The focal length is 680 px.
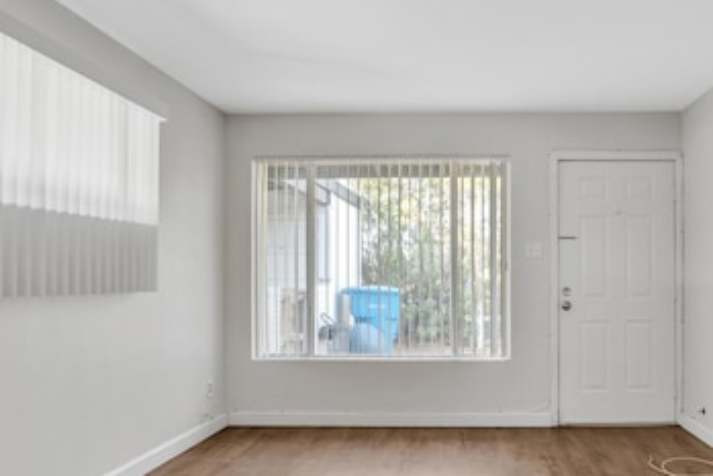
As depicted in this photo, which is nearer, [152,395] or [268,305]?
[152,395]

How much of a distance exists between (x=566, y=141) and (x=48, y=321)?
3613 mm

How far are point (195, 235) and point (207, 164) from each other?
0.57 m

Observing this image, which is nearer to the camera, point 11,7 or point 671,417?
point 11,7

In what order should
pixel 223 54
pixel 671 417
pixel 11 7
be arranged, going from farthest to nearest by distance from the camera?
pixel 671 417
pixel 223 54
pixel 11 7

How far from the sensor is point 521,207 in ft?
16.6

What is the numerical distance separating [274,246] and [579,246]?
2331mm

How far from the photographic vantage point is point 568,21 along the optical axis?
3.33m

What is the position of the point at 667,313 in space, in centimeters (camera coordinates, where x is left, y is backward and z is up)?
(-234, -483, -57)

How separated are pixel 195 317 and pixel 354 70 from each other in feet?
6.54

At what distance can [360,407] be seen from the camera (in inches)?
204

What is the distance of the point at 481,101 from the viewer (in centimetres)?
485

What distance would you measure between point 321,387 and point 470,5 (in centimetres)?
310

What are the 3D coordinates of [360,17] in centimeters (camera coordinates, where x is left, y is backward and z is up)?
(-4, -343, 107)

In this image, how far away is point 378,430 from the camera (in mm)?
5052

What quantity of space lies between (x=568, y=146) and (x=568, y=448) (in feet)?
7.33

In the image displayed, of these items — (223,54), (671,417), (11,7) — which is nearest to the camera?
(11,7)

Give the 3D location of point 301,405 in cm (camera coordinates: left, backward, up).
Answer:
(40, -525, -128)

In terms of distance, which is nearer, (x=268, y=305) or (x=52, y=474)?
(x=52, y=474)

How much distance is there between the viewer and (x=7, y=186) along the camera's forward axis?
3.01 metres

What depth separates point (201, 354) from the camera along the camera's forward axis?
195 inches

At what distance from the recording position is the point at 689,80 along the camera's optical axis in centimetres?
419

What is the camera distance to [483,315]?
510cm
